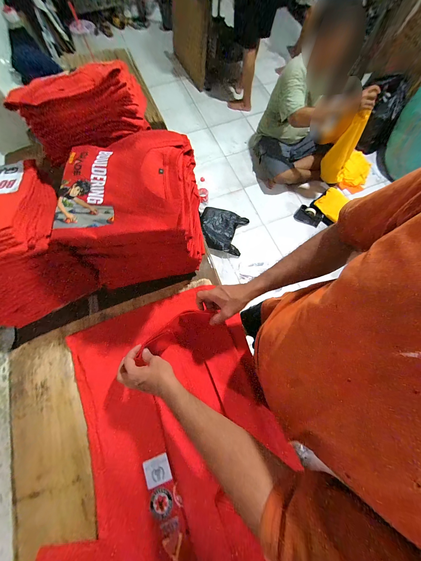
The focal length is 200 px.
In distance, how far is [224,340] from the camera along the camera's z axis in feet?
1.797

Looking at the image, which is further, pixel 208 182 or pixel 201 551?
pixel 208 182

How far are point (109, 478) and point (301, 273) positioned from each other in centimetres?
63.8

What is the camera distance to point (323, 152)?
166.1 centimetres

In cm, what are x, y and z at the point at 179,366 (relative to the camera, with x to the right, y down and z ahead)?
(-8.1, 22.6, 51.8)

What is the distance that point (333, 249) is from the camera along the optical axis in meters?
0.384

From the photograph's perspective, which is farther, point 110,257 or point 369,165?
point 369,165

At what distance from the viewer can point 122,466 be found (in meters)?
0.458

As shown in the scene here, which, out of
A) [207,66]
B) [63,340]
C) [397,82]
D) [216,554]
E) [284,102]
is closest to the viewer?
[216,554]

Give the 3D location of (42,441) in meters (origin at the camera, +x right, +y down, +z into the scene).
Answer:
(-0.407, 0.391, 0.475)

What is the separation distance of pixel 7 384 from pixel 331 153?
7.413ft

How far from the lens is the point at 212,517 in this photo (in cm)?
41.9

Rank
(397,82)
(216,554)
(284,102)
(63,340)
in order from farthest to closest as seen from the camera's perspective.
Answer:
(397,82) → (284,102) → (63,340) → (216,554)

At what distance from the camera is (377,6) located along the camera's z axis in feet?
4.635

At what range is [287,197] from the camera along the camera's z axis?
1713mm

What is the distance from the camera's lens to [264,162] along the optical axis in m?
1.663

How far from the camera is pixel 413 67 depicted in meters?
1.457

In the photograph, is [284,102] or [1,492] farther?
[284,102]

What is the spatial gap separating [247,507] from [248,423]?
21.6cm

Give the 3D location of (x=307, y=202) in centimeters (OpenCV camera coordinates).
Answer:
(82.8, -66.4, 166.9)

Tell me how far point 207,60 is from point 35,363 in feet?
8.760

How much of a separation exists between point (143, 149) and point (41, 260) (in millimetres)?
338

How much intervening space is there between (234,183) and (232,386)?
1722mm
